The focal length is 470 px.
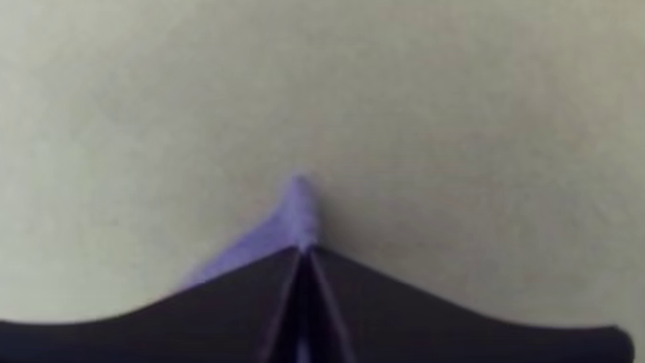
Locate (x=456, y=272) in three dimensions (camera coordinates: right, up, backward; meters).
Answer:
(0.037, -0.026, -0.125)

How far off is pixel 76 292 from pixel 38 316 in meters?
0.019

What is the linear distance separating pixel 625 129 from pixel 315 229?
0.102 meters

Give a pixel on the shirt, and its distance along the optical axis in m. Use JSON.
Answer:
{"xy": [300, 211], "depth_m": 0.126}

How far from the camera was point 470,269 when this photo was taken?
0.125 meters

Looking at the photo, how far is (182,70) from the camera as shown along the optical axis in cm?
13.7

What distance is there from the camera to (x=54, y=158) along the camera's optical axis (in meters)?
0.137

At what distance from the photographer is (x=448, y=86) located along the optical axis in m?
0.131

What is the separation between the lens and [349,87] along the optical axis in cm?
13.3

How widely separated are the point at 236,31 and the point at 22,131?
84 mm

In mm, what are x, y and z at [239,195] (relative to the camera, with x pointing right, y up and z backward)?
(-23, -4, -131)

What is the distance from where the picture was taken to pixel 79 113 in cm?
13.8

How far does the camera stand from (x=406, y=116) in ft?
0.430

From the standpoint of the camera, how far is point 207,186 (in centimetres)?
13.2

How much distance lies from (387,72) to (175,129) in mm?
65
